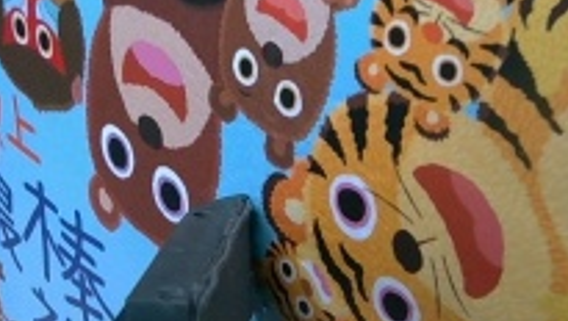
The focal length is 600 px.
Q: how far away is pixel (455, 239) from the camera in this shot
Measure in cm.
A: 7.2 cm.
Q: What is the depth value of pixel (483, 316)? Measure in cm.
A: 7.2 cm.
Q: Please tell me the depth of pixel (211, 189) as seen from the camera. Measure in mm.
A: 108 mm.
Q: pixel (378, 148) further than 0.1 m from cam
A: No.
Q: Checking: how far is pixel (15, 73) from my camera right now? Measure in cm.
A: 16.0 cm.
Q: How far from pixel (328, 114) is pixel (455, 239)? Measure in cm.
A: 2.4 cm.
